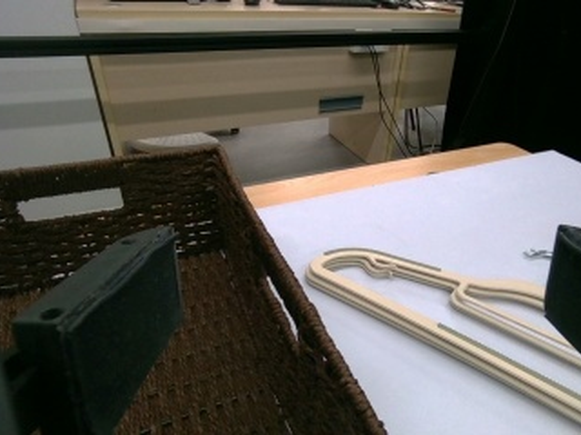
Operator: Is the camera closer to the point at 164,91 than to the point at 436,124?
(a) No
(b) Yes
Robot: b
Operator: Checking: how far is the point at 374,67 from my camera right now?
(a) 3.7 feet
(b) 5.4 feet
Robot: b
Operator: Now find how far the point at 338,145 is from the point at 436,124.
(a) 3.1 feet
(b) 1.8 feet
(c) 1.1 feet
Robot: b
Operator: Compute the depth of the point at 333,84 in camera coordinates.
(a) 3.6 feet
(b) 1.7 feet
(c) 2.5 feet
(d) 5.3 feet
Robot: d
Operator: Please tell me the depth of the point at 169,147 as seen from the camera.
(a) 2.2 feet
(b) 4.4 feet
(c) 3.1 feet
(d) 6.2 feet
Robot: d
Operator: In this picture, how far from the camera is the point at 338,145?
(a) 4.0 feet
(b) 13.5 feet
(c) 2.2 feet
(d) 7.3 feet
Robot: d
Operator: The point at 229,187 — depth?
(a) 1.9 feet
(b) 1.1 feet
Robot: b
